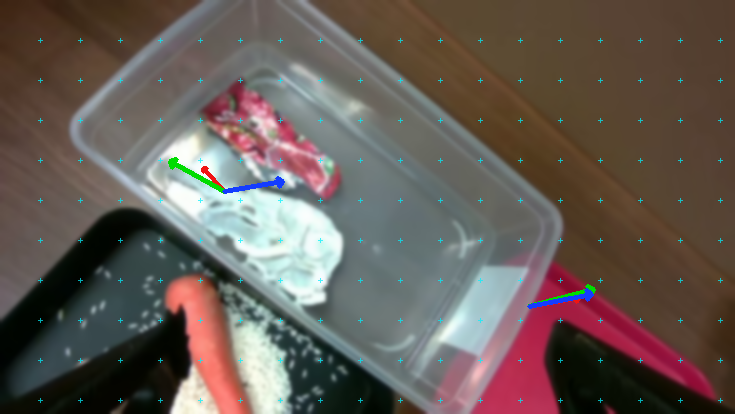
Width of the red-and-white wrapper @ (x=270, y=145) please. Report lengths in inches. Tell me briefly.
About 2.0 inches.
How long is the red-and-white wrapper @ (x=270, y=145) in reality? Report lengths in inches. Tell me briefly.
It's 5.4 inches long.
